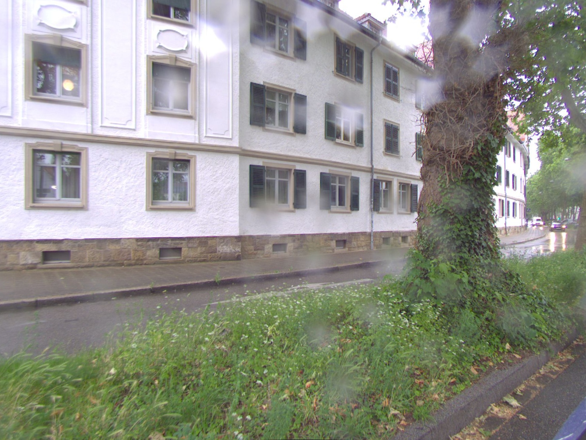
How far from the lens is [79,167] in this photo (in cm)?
1136

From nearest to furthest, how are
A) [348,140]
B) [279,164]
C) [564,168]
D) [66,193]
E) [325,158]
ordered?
1. [66,193]
2. [279,164]
3. [325,158]
4. [348,140]
5. [564,168]

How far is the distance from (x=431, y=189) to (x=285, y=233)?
31.7 feet

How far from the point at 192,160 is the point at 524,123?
17113 mm

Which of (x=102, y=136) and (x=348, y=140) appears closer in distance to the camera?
(x=102, y=136)

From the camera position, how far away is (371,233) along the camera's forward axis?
17.5 metres

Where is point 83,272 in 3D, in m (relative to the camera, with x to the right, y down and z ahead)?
(-5.61, 1.36, 9.99)

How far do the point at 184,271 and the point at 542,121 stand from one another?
19201 mm

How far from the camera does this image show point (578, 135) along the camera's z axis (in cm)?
1613

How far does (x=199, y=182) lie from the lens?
12.4 metres

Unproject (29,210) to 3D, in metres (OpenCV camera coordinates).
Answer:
(-7.52, -0.25, 10.66)

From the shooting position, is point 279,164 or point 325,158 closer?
point 279,164

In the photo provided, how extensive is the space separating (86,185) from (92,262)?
7.29 ft

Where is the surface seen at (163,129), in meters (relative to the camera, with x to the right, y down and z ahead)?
(-4.20, -2.81, 11.92)

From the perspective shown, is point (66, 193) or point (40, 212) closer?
point (40, 212)

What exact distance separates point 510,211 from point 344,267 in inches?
1213

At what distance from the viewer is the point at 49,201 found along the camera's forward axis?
1098 centimetres

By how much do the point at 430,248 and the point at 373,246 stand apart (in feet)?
42.3

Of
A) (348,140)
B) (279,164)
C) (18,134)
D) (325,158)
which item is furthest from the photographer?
(348,140)

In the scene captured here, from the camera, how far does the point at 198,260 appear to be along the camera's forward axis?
1229 cm

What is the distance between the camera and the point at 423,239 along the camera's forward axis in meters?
4.86

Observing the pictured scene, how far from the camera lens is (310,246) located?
1495cm

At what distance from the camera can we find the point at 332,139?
15.8m
